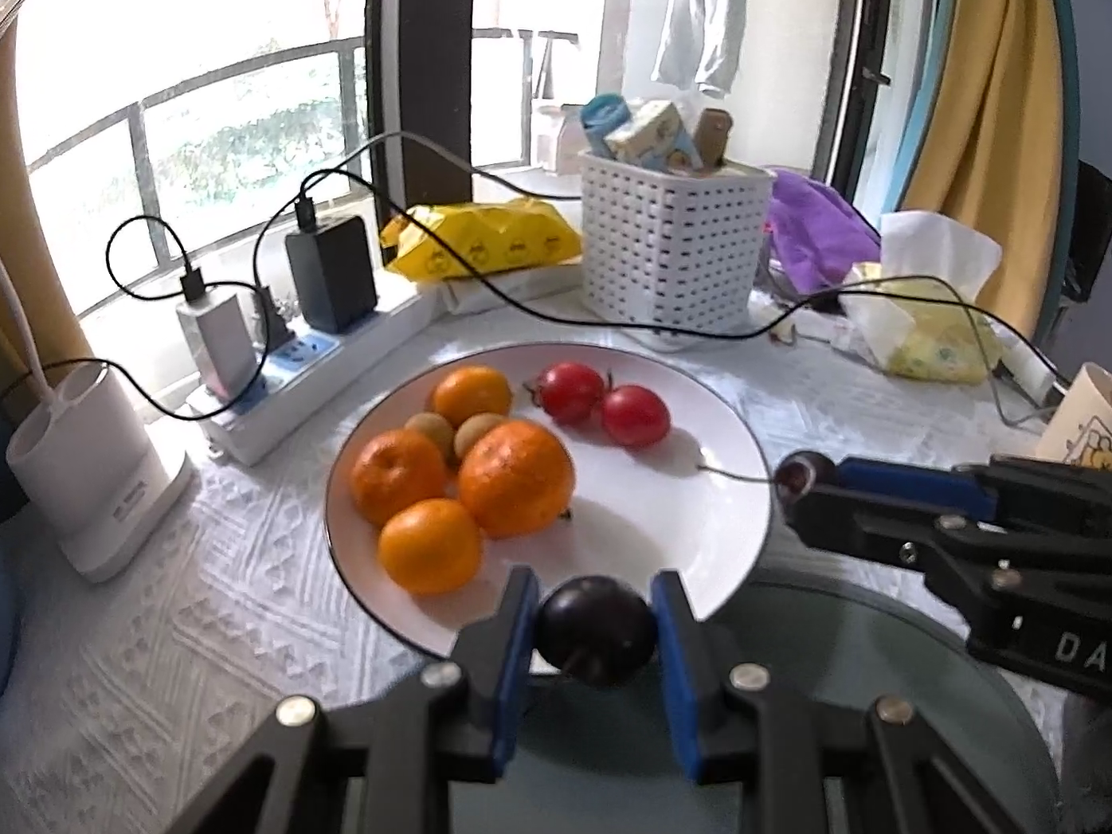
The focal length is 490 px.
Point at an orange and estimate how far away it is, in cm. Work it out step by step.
Pixel: (516, 479)
Edges: (471, 513), (562, 445)
Size in pixels = sqrt((562 - 471)^2 + (513 - 445)^2) = 114 px
Actual size: about 4.1 cm
Distance = focal length * actual size / size in pixels = 490 * 4.1 / 114 = 17.6 cm
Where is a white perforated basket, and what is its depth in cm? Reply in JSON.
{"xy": [671, 248], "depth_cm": 25.3}
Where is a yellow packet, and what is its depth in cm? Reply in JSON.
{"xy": [516, 234], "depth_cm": 31.2}
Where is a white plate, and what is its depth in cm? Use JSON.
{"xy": [644, 511], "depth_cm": 20.2}
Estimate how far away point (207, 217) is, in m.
1.09
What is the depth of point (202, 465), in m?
0.21
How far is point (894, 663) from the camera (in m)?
0.16
